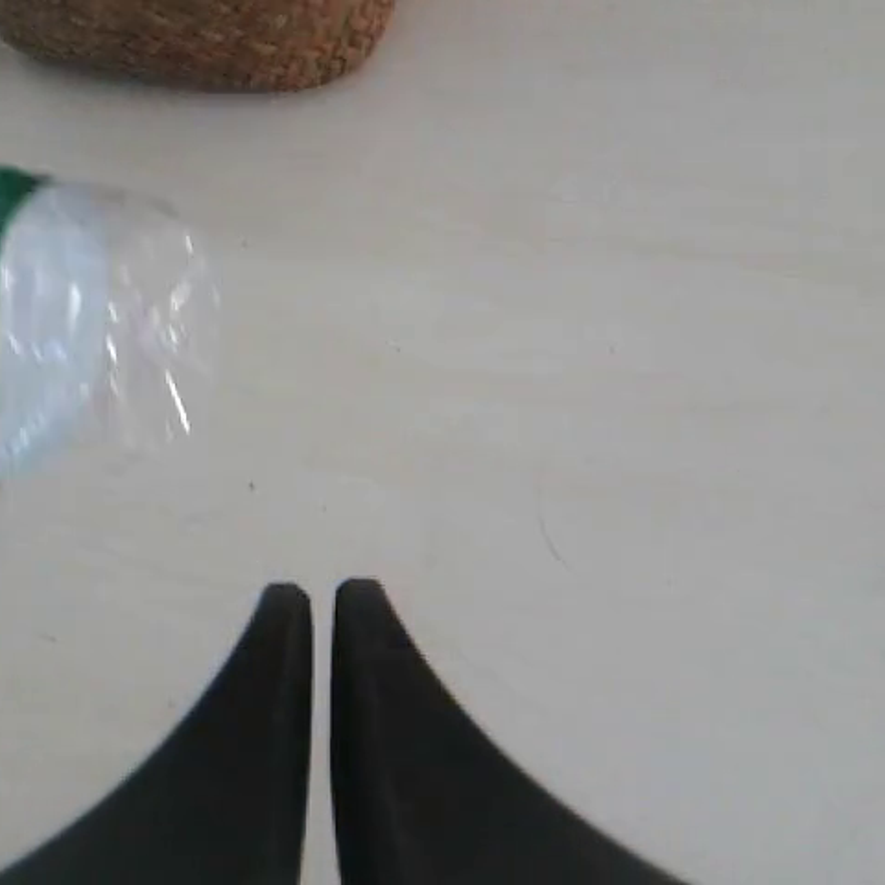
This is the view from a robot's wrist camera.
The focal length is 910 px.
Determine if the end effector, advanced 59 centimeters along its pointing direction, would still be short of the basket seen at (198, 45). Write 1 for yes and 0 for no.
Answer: 0
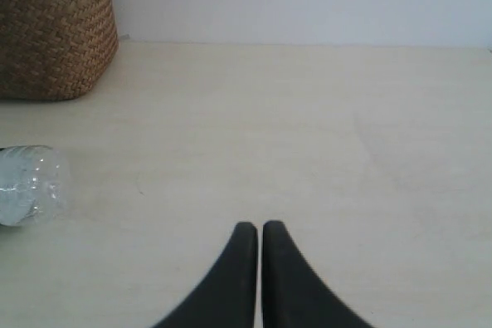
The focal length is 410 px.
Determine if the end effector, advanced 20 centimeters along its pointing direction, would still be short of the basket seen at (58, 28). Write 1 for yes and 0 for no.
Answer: 1
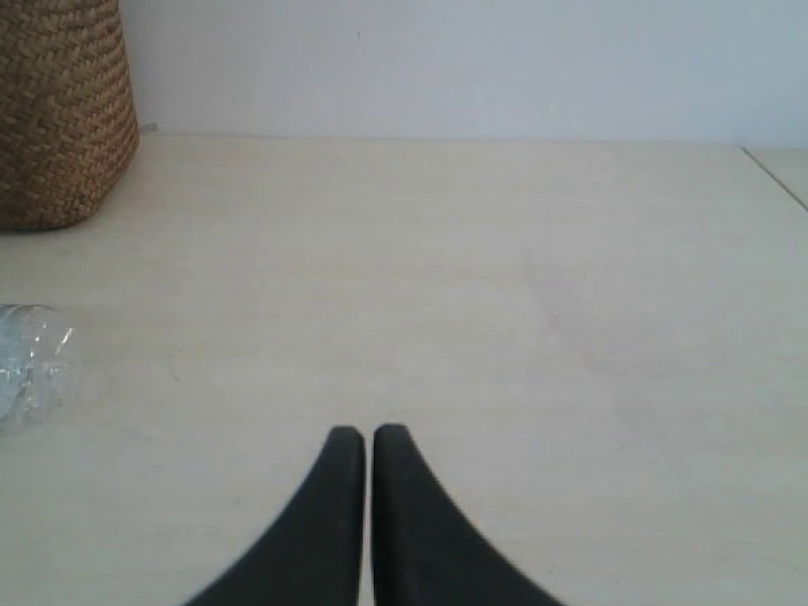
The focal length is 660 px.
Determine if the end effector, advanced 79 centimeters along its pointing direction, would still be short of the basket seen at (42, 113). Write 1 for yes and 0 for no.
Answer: 0
